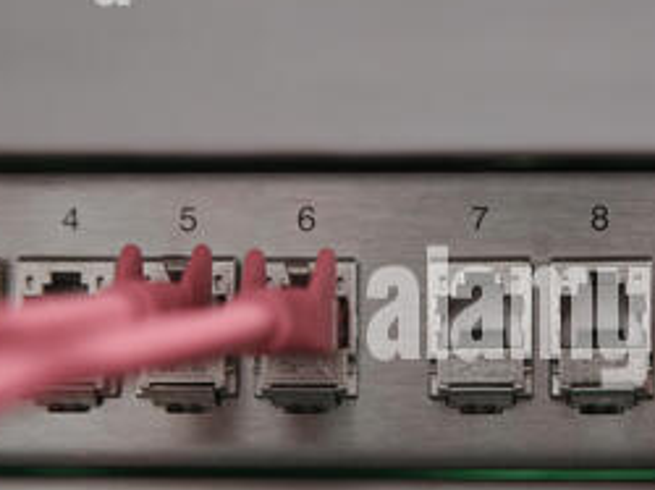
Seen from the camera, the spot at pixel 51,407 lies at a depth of 0.20 metres.
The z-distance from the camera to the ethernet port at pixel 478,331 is 0.20 metres.
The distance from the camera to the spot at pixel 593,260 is 0.20 metres.
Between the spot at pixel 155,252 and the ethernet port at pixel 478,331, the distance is 0.05 metres.
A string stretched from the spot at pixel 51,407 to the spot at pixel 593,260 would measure 0.08 metres.
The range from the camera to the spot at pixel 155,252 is 0.20 metres.
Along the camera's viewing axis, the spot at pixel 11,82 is 0.20 metres out.
